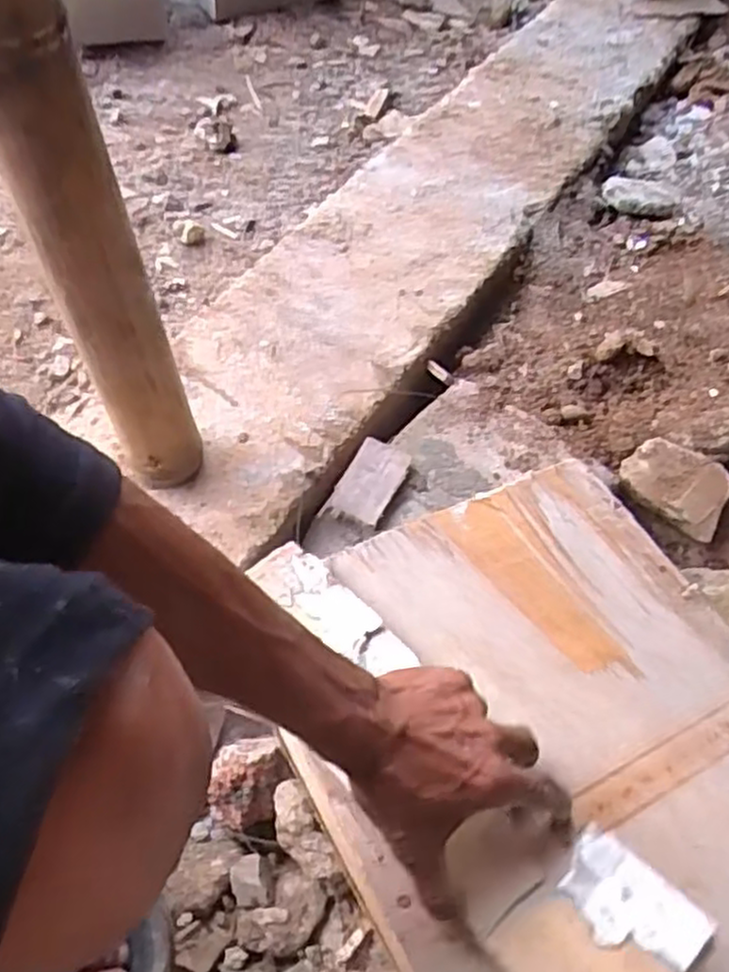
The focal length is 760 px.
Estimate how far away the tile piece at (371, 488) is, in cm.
71.7
